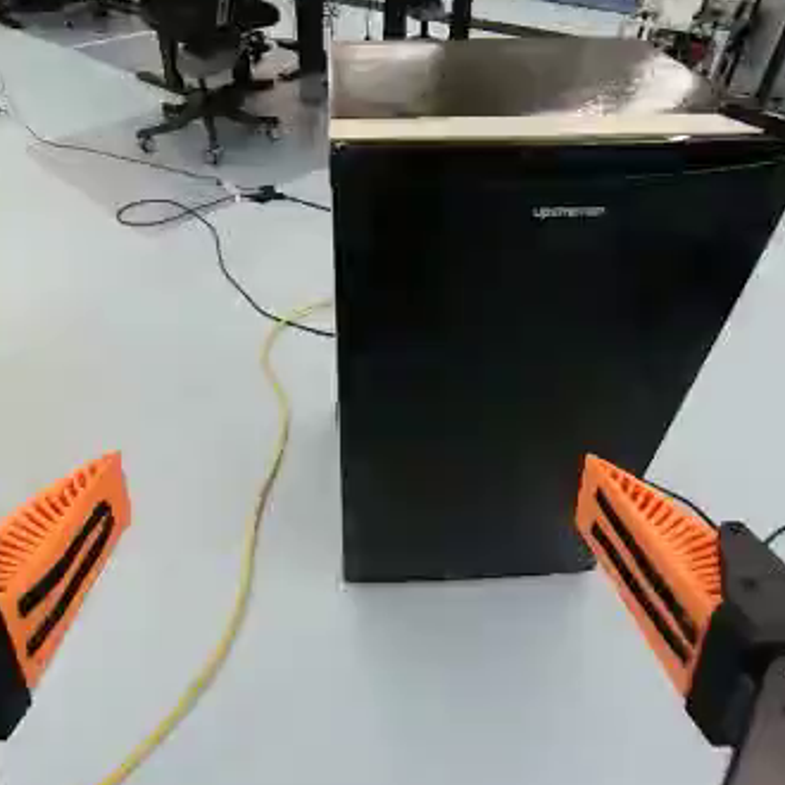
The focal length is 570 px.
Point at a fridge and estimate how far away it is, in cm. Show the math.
Position in the image: (557, 329)
Endpoints: (335, 312), (735, 302)
Size in pixels = √((735 - 335)² + (312 - 302)²) = 400 px
Physical size ≈ 45.2 cm
Depth = focal length · physical size / size in pixels = 570 · 45.2 / 400 = 64.4 cm
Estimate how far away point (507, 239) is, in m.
0.58
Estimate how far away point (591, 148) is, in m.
0.54
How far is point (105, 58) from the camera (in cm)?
381.4
